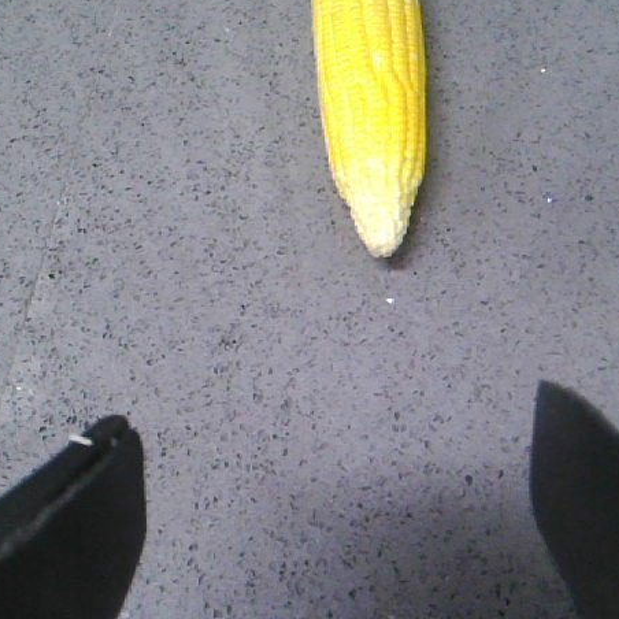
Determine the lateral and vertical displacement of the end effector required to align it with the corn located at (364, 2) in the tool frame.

1.2 centimetres right, then 7.9 centimetres up

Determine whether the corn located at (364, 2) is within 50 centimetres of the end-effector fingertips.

yes

